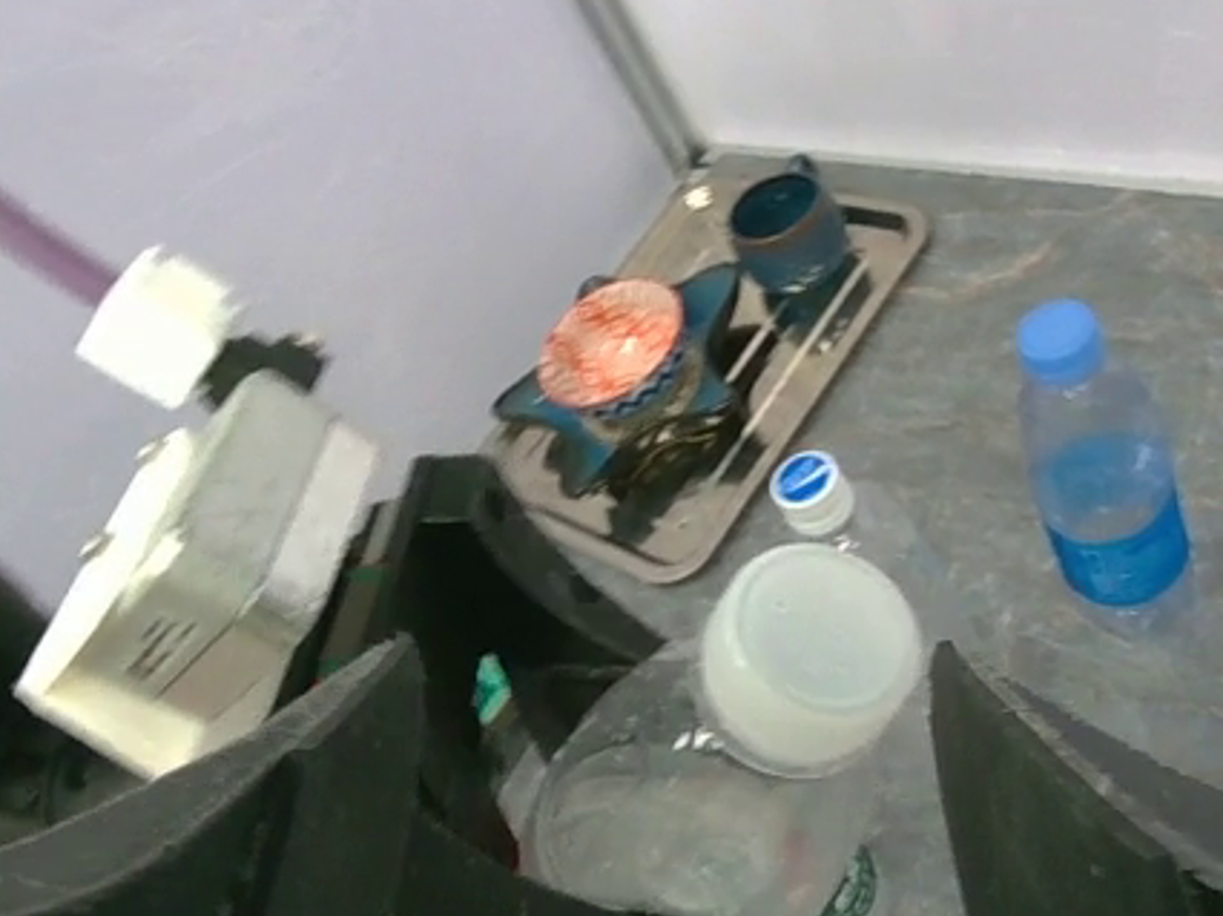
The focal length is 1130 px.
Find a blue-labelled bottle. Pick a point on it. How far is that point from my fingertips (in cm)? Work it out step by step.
Where the fingertips would meet: pixel (674, 670), depth ≈ 14.9 cm
Blue-labelled bottle: pixel (1098, 478), depth ≈ 49.0 cm
Ahead = object depth - fingertip depth = 49.0 - 14.9 = 34.1 cm
Right of the fingertips ≈ 18.1 cm
Down from the fingertips ≈ -3.6 cm
Distance = √(ahead² + right² + down²) = √(34.1² + 18.1² + (-3.6)²) = 38.8 cm
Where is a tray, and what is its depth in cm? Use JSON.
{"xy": [854, 297], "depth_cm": 82.6}
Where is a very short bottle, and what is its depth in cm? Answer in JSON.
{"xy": [811, 498], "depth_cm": 47.0}
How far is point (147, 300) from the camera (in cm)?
18.0
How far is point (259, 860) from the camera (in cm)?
9.0
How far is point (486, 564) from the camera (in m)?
0.24
